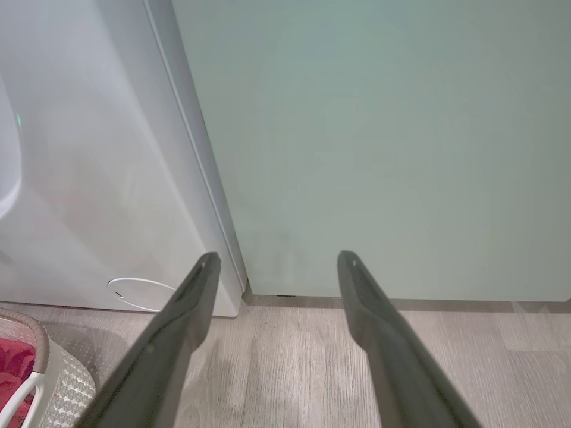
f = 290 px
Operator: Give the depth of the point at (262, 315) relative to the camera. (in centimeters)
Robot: Approx. 48.5 cm
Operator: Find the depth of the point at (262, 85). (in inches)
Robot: Approx. 7.7 in
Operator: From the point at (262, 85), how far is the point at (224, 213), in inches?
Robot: Approx. 5.3 in
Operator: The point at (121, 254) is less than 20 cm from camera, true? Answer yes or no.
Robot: No
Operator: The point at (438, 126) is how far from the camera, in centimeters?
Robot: Approx. 21.1 cm
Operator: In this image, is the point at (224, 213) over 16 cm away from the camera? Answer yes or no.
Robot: Yes
